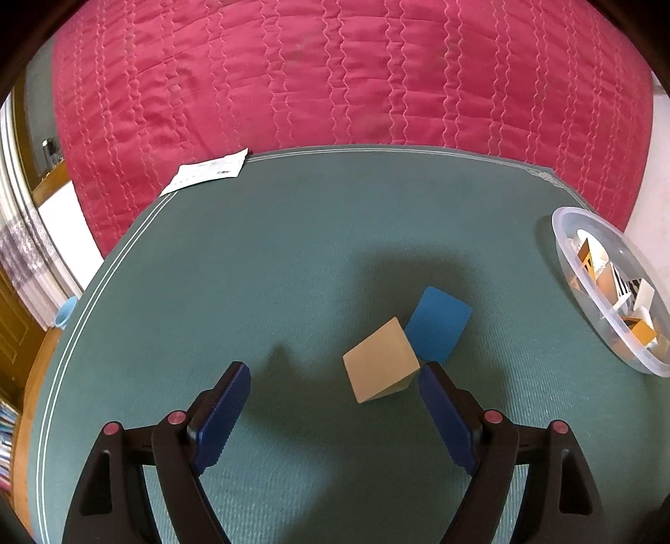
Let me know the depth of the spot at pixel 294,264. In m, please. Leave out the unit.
0.195
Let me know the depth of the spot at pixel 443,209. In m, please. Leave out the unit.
0.240
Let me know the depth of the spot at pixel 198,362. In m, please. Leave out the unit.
0.140
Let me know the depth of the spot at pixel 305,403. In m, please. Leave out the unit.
0.123
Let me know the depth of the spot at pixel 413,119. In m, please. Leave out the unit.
0.358
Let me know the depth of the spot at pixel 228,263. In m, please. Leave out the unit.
0.202
